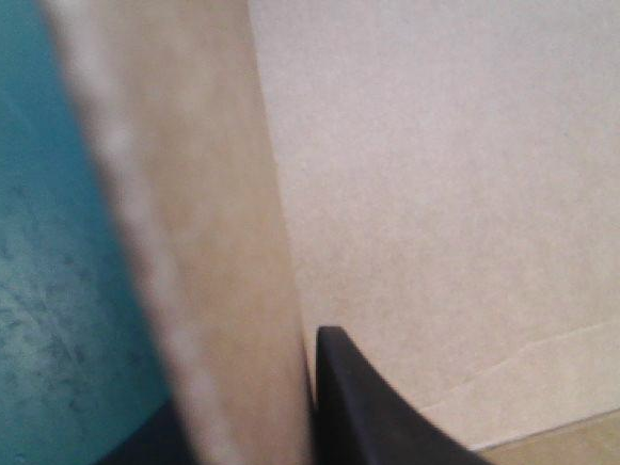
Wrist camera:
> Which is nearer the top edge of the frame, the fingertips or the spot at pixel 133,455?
The fingertips.
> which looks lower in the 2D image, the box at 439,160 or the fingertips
The fingertips.
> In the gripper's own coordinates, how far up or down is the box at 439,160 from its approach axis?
Up by 3.3 cm.
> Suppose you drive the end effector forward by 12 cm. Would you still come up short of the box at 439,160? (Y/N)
N.
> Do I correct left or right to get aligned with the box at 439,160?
Right.
